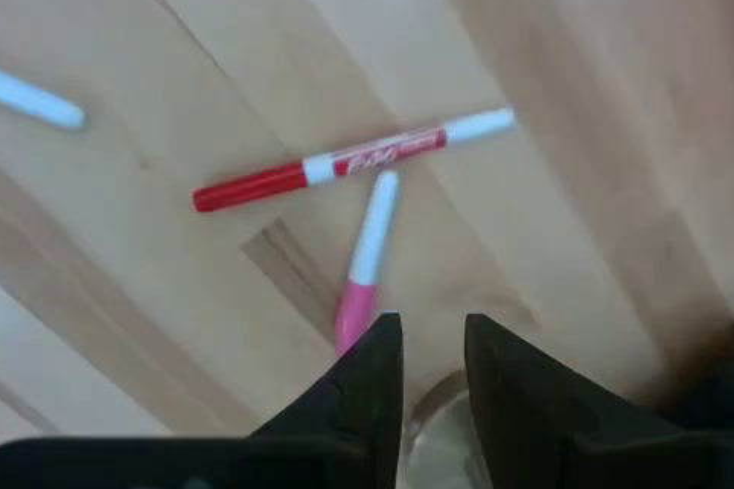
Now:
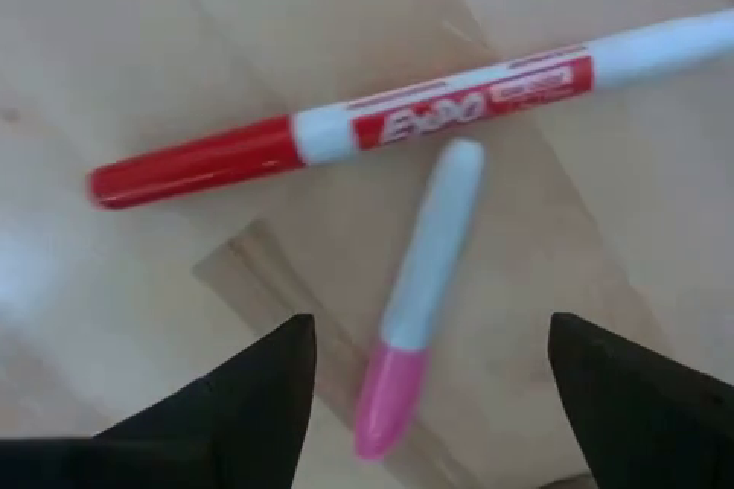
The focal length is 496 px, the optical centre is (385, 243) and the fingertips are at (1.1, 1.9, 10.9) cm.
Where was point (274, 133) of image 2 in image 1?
[295, 169]
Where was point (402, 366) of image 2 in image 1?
[361, 294]
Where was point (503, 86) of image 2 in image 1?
[405, 144]
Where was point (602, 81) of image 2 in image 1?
[450, 142]
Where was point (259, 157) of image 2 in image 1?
[286, 182]
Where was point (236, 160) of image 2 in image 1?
[273, 184]
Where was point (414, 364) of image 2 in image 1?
[369, 293]
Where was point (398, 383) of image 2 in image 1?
[359, 303]
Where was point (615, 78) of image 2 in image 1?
[455, 141]
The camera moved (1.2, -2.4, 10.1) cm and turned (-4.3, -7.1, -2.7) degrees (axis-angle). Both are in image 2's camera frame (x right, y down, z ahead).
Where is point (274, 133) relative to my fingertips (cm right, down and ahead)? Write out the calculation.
Same point in image 1: (295, 169)
Lens distortion: small
Without the rotation = (295, 169) rotated by (4.3, 7.1, 2.7) degrees = (361, 129)
Shift in x = 361 - 274 = 87 px
Pixels from centre = 361 - 385 = -24 px
Depth = (focal length * move right - pixels from centre * move ahead) / shift = (496 * 1.2 - (-24) * 10.1) / 87 = (595.2 - (-242.4)) / 87 = 837.6 / 87 = 9.6 cm
Right of the camera = (x - centre x) * depth / focal length = (274 - 385) * 9.6 / 496 = -2.1 cm
Down from the camera = (y - centre y) * depth / focal length = (133 - 243) * 9.6 / 496 = -2.1 cm
From the fingertips = (right, down, depth) - fingertips = (-2.1, -2.1, 9.6) - (1.1, 1.9, 10.9) = (-3.2, -4.0, -1.3) cm
Is that point where the fingertips would close? no
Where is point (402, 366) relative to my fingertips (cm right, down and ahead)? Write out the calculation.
Same point in image 1: (361, 294)
Lens distortion: small
Without the rotation = (361, 294) rotated by (4.3, 7.1, 2.7) degrees = (421, 257)
Shift in y = 257 - 366 = -109 px
Pixels from centre = 257 - 243 = 14 px
Depth = (focal length * move down - pixels from centre * move ahead) / shift = (496 * (-2.4) - 14 * 10.1) / (-109) = (-1190.4 - 141.4) / (-109) = -1331.8 / (-109) = 12.2 cm
Right of the camera = (x - centre x) * depth / focal length = (402 - 385) * 12.2 / 496 = 0.4 cm
Down from the camera = (y - centre y) * depth / focal length = (366 - 243) * 12.2 / 496 = 3.0 cm
From the fingertips = (right, down, depth) - fingertips = (0.4, 3.0, 12.2) - (1.1, 1.9, 10.9) = (-0.7, 1.1, 1.3) cm
Is that point where the fingertips would close? maybe
